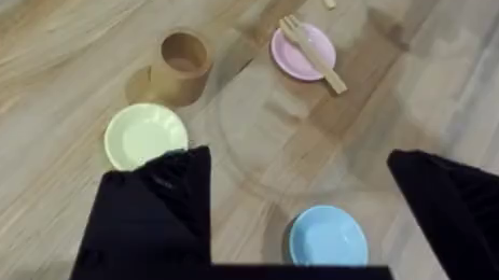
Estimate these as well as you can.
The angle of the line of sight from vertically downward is 27 deg.
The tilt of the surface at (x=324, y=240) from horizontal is 2 deg.
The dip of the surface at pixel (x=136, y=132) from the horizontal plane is 3 deg.
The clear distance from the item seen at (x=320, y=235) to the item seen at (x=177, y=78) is 0.153 m.
